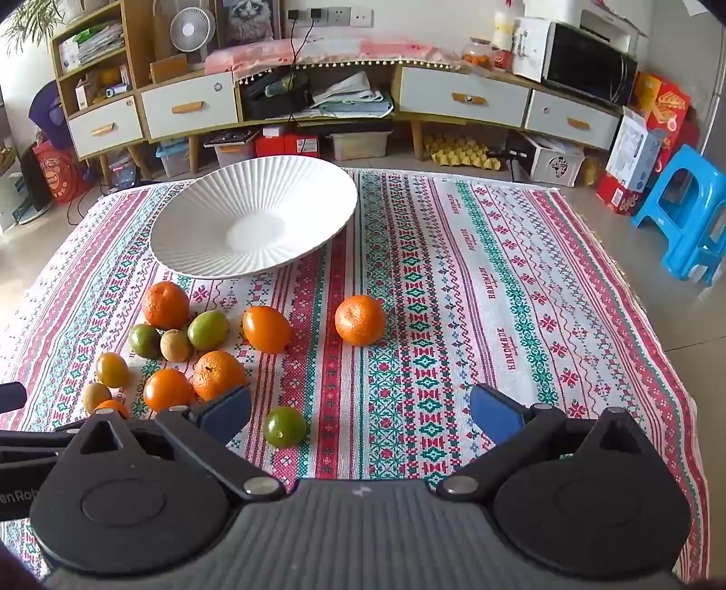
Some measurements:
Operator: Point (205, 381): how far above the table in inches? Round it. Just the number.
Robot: 1
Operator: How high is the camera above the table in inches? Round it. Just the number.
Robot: 8
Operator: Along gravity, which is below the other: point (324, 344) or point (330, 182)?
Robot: point (324, 344)
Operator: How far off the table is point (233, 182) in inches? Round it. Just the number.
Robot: 1
